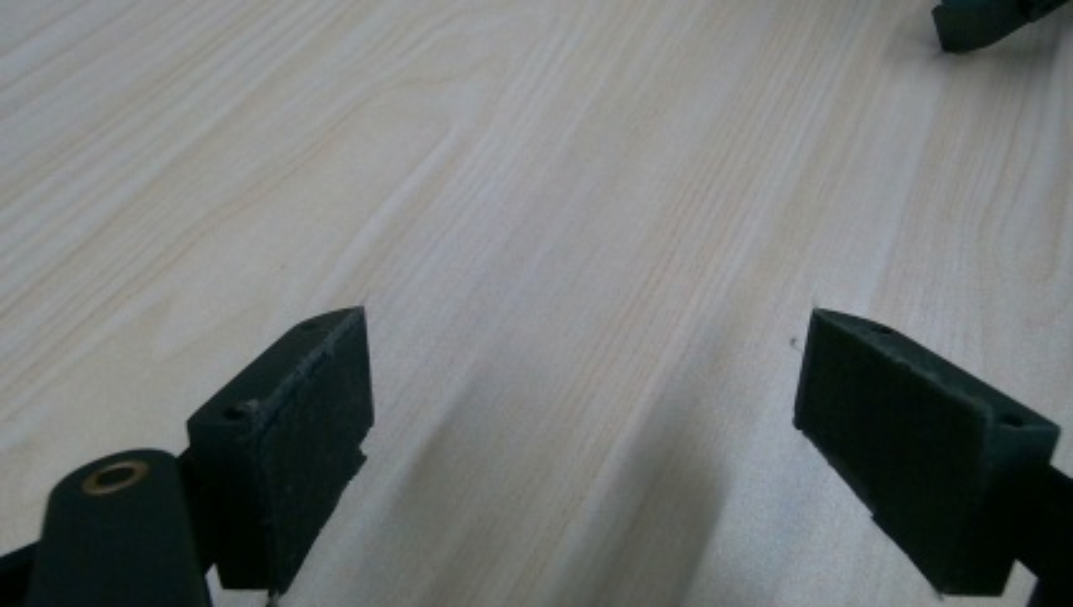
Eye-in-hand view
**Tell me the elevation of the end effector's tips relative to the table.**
1.8 centimeters

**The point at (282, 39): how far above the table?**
0.0 centimeters

